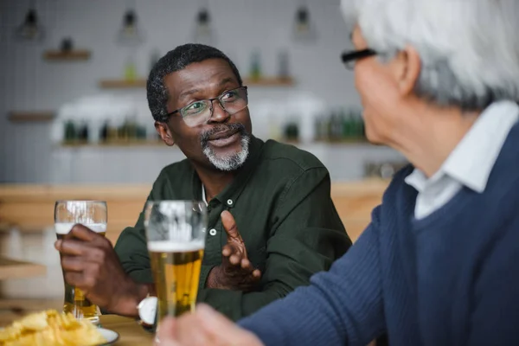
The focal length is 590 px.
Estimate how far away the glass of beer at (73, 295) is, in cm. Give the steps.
Edge pixels: (81, 200), (81, 318)
Physical size ≈ 23.4 cm
Apparent size = 318 - 200 = 118 px
Distance = focal length · physical size / apparent size = 590 · 23.4 / 118 = 117.0 cm
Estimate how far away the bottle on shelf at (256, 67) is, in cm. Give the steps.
Edge pixels: (254, 51), (255, 80)
Physical size ≈ 28.4 cm
Apparent size = √((255 - 254)² + (80 - 51)²) = 29 px
Distance = focal length · physical size / apparent size = 590 · 28.4 / 29 = 577.8 cm
